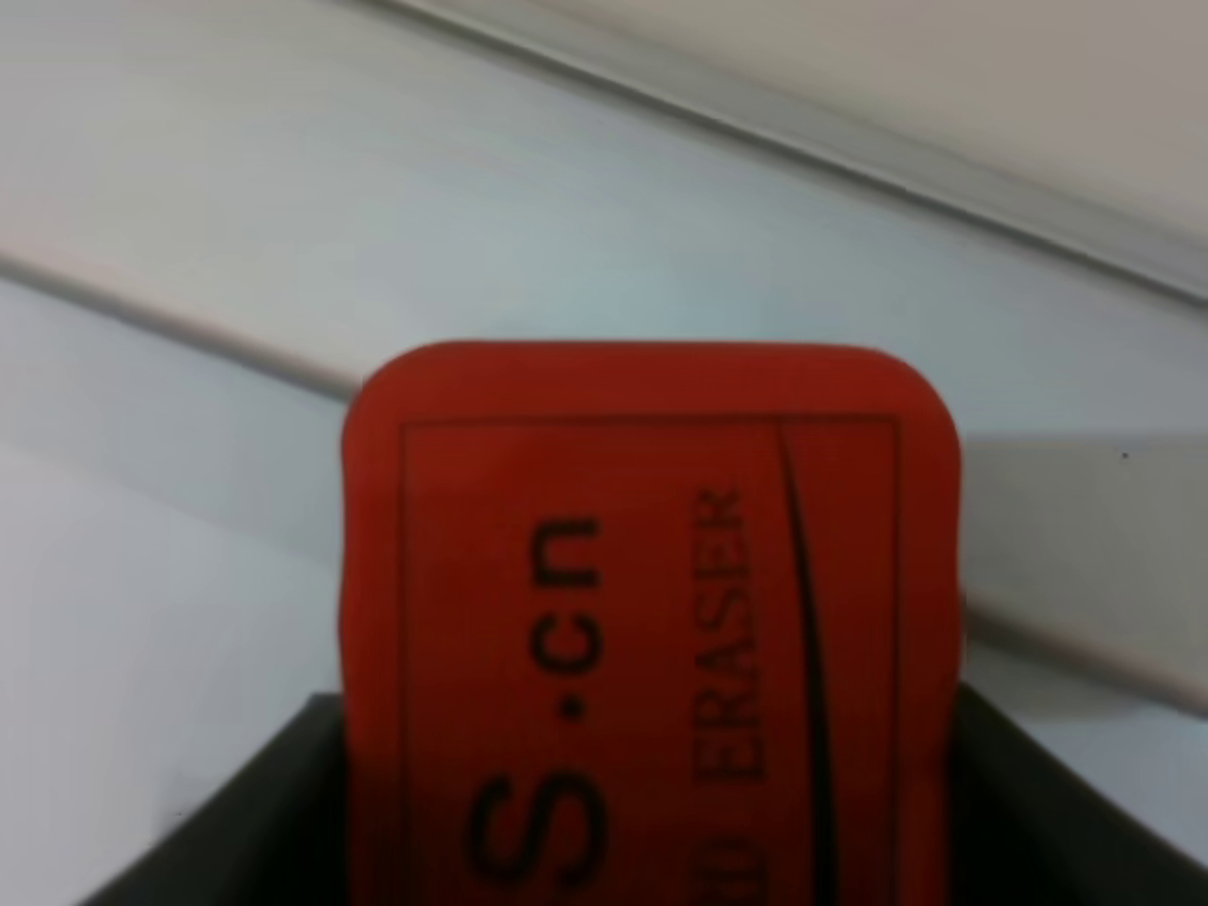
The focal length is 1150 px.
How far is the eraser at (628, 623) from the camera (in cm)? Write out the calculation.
Physical size: about 6.0 cm
Endpoints: (342, 623), (959, 623)
Size in the image = 959 - 342 = 617 px
Distance from the camera = focal length * physical size / size in the image = 1150 * 6.0 / 617 = 11.2 cm
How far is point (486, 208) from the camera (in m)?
0.152
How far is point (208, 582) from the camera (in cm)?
15.1
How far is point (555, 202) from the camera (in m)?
0.152
